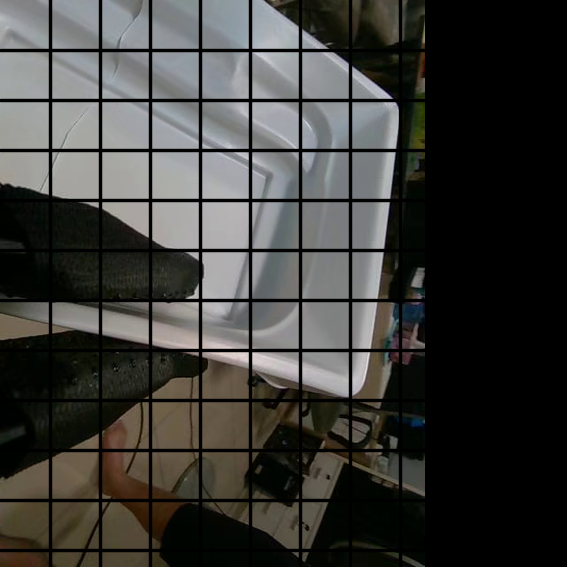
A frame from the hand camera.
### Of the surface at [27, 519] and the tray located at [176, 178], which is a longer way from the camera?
the surface at [27, 519]

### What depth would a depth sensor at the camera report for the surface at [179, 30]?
around 12.4 cm

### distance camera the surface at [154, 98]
around 13.3 cm

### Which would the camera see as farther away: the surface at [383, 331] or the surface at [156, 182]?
the surface at [383, 331]

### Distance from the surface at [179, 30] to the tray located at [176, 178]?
around 5.0 cm

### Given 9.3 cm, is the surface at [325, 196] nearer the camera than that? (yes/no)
no

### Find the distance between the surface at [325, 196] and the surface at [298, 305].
around 4.5 cm

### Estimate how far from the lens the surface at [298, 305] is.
around 12.1 cm

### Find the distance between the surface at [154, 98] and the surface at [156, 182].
around 3.2 cm

